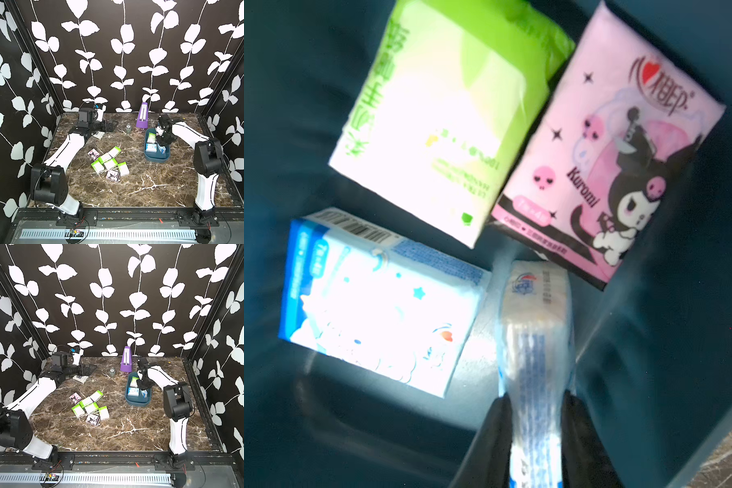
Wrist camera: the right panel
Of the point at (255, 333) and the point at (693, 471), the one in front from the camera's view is the point at (693, 471).
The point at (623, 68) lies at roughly 7.7 centimetres from the camera.
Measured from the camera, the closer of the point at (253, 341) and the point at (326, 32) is the point at (326, 32).
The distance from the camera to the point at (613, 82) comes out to 7.8 centimetres.
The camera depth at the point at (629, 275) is 12.4 centimetres.
